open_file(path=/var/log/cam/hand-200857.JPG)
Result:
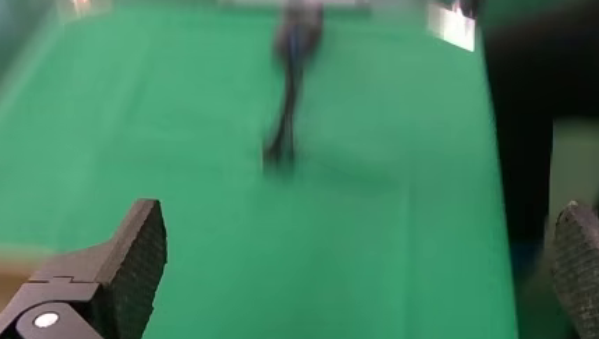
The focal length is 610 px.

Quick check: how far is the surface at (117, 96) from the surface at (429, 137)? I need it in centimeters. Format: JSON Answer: {"result_cm": 34.5}
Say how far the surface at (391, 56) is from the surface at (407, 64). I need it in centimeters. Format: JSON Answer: {"result_cm": 2.2}
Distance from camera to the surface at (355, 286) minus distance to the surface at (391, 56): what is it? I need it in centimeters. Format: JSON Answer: {"result_cm": -18.8}
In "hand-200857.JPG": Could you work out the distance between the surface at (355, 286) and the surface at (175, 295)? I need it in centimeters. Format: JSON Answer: {"result_cm": 15.8}
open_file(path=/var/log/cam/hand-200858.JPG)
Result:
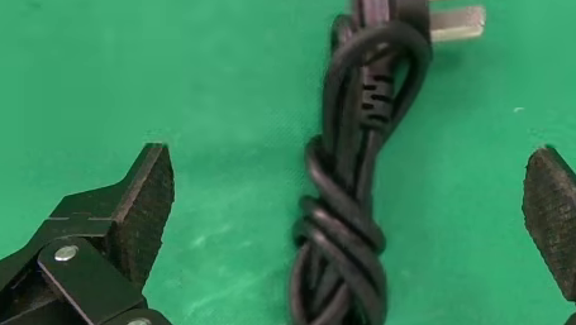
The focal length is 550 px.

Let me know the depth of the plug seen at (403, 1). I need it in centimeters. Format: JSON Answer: {"result_cm": 18.3}
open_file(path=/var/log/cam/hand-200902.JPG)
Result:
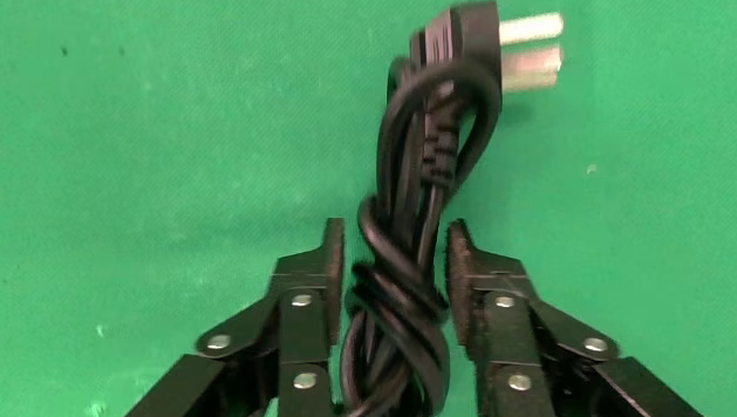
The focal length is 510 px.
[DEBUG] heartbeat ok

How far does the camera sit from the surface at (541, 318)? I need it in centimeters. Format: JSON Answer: {"result_cm": 11.8}
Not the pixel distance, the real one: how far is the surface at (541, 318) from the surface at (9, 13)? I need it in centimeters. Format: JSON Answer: {"result_cm": 20.3}
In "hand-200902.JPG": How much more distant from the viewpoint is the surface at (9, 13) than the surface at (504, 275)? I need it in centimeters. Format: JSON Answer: {"result_cm": 4.7}
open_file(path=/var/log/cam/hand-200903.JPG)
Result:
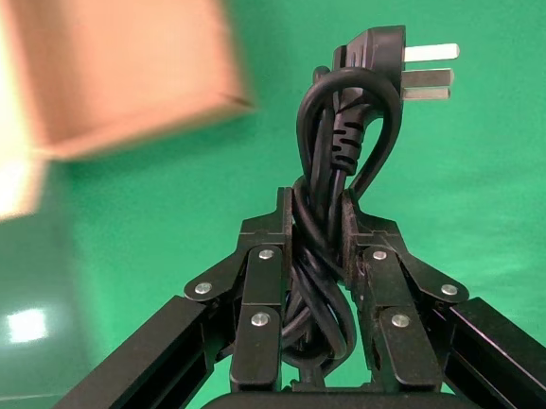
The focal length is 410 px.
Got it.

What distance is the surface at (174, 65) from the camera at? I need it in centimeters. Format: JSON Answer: {"result_cm": 37.2}
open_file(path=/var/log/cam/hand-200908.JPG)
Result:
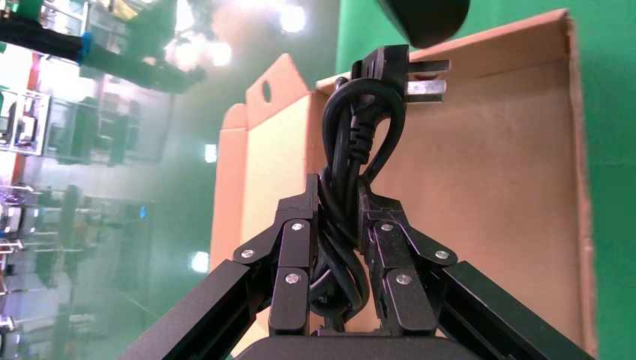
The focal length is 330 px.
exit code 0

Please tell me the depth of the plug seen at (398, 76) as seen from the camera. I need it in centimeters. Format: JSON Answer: {"result_cm": 14.0}
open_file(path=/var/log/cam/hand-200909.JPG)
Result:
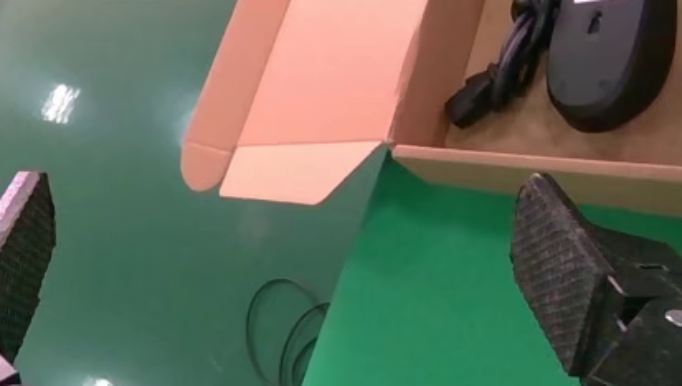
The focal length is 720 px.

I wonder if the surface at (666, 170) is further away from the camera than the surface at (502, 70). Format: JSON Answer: {"result": false}
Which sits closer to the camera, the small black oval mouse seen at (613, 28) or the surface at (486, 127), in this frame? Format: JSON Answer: {"result": "small black oval mouse seen at (613, 28)"}
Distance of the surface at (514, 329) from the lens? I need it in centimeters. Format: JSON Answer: {"result_cm": 40.6}
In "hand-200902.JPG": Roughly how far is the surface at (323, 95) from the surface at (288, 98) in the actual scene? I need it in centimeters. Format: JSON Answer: {"result_cm": 1.3}
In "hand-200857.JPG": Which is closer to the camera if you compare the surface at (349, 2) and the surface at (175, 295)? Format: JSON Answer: {"result": "surface at (175, 295)"}
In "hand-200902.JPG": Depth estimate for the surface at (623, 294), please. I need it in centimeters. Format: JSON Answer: {"result_cm": 20.1}
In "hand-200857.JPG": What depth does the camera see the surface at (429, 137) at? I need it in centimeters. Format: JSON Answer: {"result_cm": 64.5}
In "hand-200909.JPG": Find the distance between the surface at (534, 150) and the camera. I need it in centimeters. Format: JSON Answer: {"result_cm": 43.2}
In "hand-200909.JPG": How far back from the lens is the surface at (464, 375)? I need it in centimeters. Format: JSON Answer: {"result_cm": 41.1}
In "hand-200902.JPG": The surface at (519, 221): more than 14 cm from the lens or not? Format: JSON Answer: {"result": true}
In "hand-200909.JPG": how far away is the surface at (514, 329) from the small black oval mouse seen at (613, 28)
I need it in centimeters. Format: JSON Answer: {"result_cm": 16.5}
